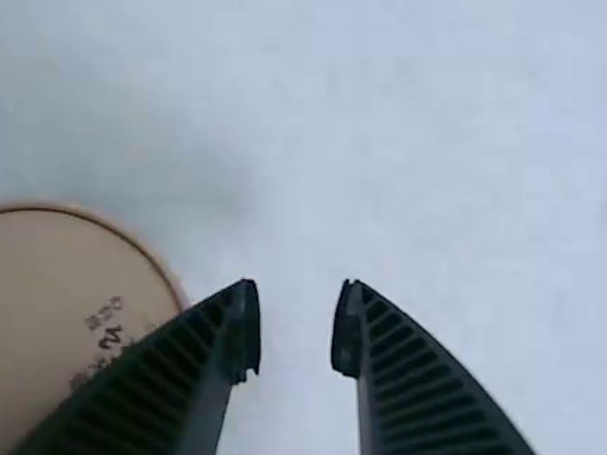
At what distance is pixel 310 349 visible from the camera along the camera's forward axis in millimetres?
191

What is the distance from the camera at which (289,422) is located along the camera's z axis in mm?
193

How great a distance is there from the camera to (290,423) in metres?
0.193

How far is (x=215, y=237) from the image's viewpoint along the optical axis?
0.605 ft
